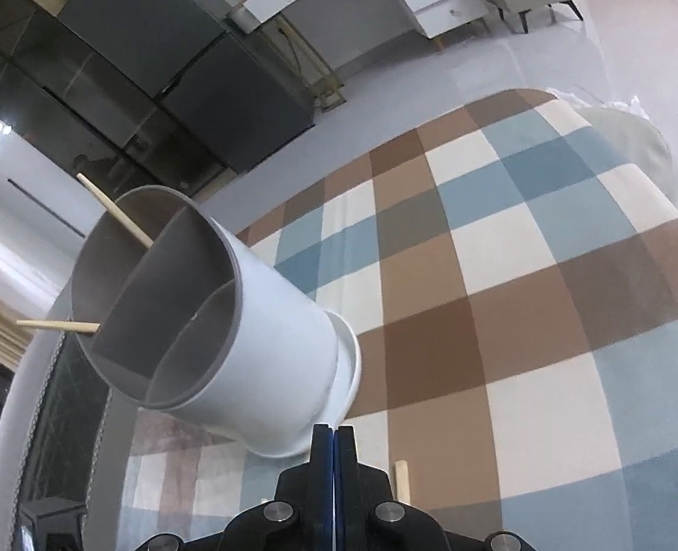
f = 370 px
Operator: How much distance separates the camera from the spot at (172, 91) (centimeters)? Number only.
Robot: 148.3
Operator: Camera-to-white holder seen at (276, 343) range (centimeters)? Number only.
Robot: 18.3
Operator: Does the spot at (134, 329) appear closer to the camera than the spot at (61, 237) in this picture?
Robot: yes
Operator: Is the camera more than 10 cm away from the spot at (539, 196)?
Robot: yes
Operator: If I drew a straight line from the spot at (61, 237) to the white holder seen at (276, 343), how long would it be (centimeters)? Number only.
Robot: 276.8
Operator: Checking: how far is the spot at (289, 294) from my camera right now (centimeters)? Number only.
Robot: 20.6
Operator: Distance of the spot at (172, 77) from the lens (centimeters)? Number only.
Robot: 143.3
Operator: How far away from the viewer does the spot at (385, 332) sit (centimeters)? Number only.
Robot: 25.1
